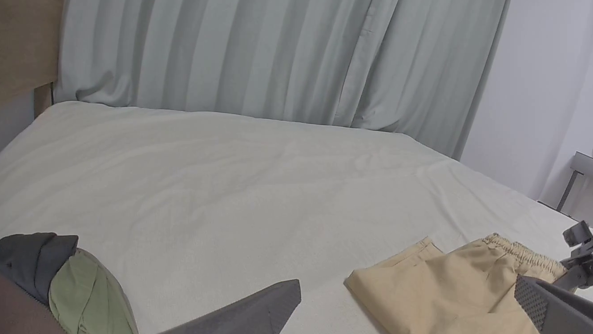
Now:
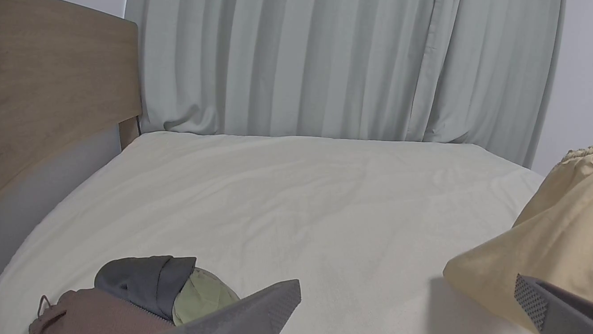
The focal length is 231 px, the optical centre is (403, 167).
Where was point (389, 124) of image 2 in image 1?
[316, 106]
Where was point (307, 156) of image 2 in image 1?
[221, 133]
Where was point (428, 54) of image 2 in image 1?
[364, 37]
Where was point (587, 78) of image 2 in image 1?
[519, 79]
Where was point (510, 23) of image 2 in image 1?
[452, 18]
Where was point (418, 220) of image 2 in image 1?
[332, 203]
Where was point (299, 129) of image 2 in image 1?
[217, 104]
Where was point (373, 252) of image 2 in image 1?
[275, 236]
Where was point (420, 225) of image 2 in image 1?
[334, 208]
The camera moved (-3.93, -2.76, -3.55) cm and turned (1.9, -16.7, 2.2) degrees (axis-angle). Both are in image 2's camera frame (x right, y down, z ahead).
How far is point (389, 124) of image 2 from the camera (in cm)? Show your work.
In image 1: (316, 106)
Lens distortion: small
With the camera's turn undone = (316, 106) rotated by (-1.9, 16.7, -2.2) degrees = (386, 120)
Shift in y = 120 - 124 = -4 px, too small to triangulate
Estimated depth ≈ 134.0 cm
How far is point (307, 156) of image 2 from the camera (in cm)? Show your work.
In image 1: (221, 133)
Lens distortion: too large to triangulate
Estimated depth ≈ 81.3 cm
